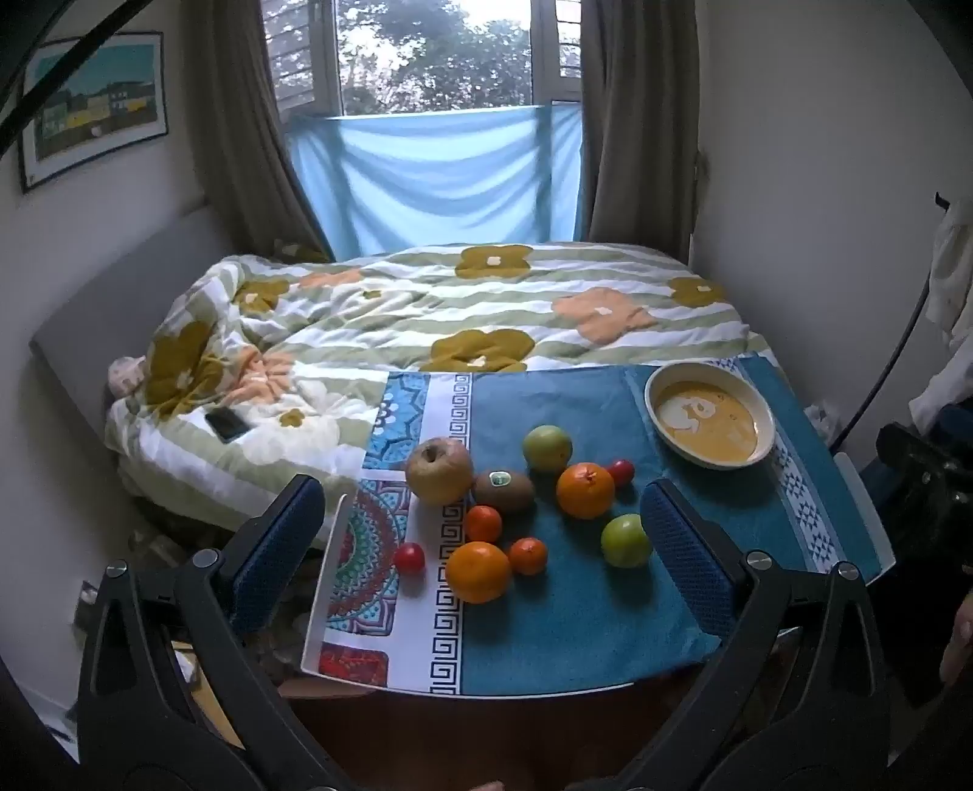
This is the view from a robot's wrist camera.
**Give the position of the apple in the camera frame (x right, y down, z forward), in centimeters.**
[-4.3, 9.6, 35.4]

**Find the kiwi in the camera frame (x right, y down, z forward) and report its coordinates in centimeters.**
[1.9, 11.8, 36.2]

